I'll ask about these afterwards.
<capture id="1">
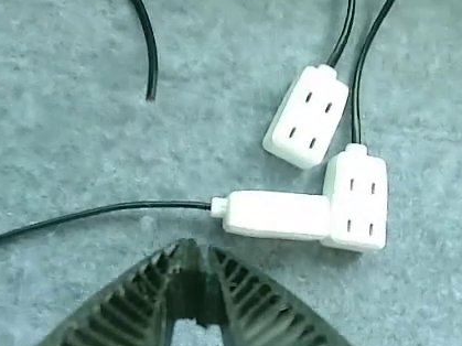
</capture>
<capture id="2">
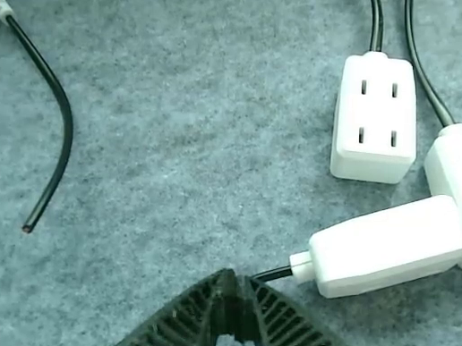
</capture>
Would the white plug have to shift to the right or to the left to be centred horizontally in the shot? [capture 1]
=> Left
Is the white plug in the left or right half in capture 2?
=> Right
